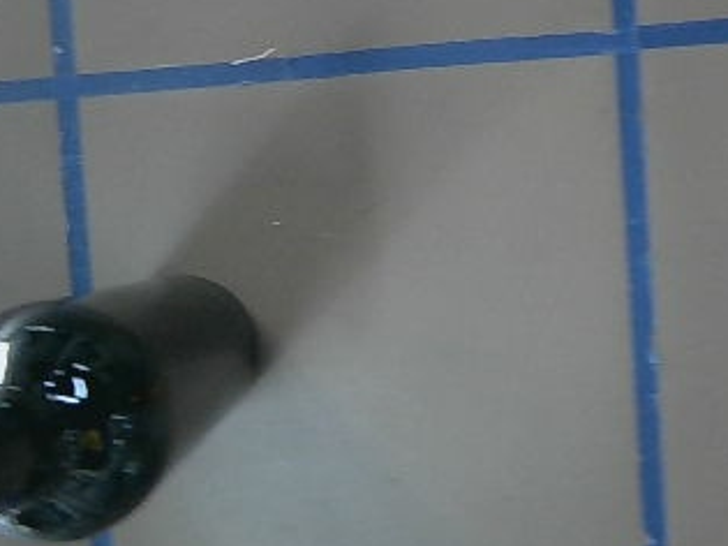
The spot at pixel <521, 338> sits 451 millimeters from the camera.
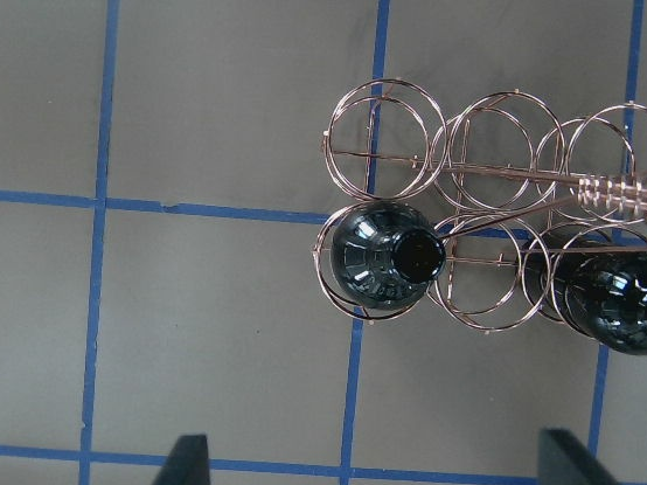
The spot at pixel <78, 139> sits 491 millimeters from the camera.
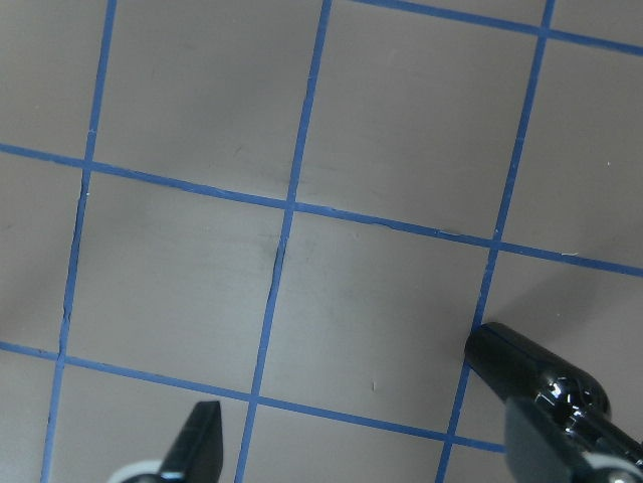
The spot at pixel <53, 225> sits 551 millimeters from the camera.
